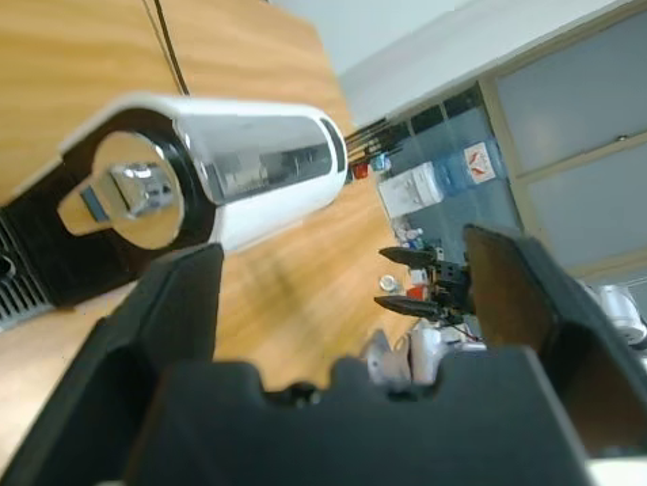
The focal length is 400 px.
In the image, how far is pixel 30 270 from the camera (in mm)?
304

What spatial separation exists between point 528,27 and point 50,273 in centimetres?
248.0

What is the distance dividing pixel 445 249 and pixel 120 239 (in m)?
2.66

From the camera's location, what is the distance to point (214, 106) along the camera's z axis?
0.827ft

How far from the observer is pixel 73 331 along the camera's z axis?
0.34 m

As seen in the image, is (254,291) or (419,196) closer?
(254,291)

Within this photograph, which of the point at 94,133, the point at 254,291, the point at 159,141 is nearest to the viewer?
the point at 159,141

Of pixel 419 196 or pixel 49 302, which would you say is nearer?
pixel 49 302

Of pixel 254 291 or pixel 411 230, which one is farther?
pixel 411 230

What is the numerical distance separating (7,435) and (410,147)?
2629 mm

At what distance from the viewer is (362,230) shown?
944 mm

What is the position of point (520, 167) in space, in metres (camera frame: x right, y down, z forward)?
(1.193, -0.455, 2.459)

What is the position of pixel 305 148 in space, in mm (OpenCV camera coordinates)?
(-13, -71, 312)

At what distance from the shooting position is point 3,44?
371 mm

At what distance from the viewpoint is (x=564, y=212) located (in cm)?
242.2

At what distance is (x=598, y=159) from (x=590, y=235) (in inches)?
17.45

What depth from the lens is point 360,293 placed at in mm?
832

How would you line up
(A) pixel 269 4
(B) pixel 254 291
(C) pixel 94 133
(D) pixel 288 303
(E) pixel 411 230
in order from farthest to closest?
(E) pixel 411 230, (A) pixel 269 4, (D) pixel 288 303, (B) pixel 254 291, (C) pixel 94 133

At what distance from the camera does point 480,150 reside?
225.9 cm

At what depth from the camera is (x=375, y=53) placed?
2409 mm

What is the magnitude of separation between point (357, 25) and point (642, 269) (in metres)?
2.20

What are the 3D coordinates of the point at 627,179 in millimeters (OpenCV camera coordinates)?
(1718, -356, 2262)

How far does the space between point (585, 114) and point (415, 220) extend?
3.656 feet
